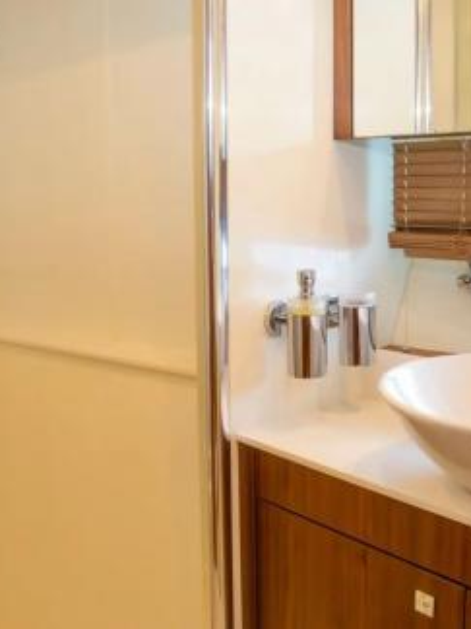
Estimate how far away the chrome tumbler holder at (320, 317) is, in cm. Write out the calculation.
Endpoints: (265, 323), (376, 323)
Actual span ~ 22.7 cm
Span in the image = 376 - 265 = 111 px
Focal length ~ 670 px
Distance = focal length * actual span / span in the image = 670 * 22.7 / 111 = 137.0 cm
